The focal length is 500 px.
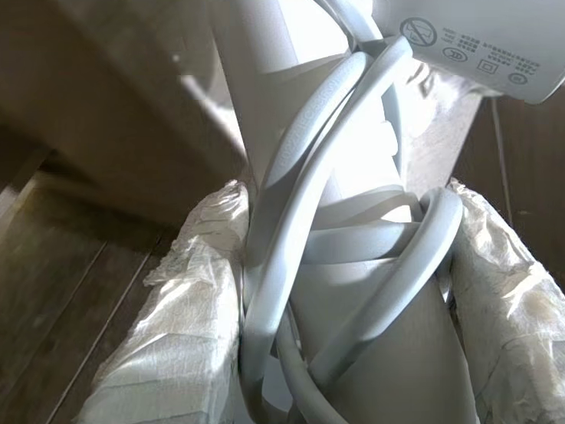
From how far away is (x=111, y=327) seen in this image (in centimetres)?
54.7

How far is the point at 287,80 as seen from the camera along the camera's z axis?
0.12m

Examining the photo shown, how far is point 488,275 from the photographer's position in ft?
0.33

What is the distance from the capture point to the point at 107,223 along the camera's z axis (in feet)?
2.04

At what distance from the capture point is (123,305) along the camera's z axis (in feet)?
1.83

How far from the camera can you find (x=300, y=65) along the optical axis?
11.7cm

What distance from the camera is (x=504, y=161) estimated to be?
604 millimetres

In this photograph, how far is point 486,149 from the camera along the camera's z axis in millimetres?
601
